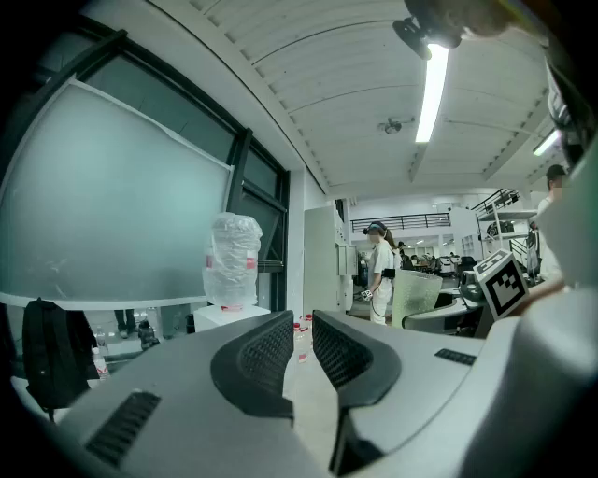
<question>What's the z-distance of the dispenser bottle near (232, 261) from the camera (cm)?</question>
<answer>roughly 59.1 cm</answer>
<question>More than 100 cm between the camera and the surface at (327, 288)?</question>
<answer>yep</answer>
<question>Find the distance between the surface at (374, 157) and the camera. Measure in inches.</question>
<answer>roughly 84.3 in</answer>
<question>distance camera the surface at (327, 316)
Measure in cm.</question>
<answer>roughly 9.7 cm</answer>
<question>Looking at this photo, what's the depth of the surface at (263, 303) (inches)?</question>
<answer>roughly 72.2 in</answer>
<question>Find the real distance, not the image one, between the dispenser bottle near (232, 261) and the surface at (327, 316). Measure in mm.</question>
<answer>roughly 593 mm</answer>
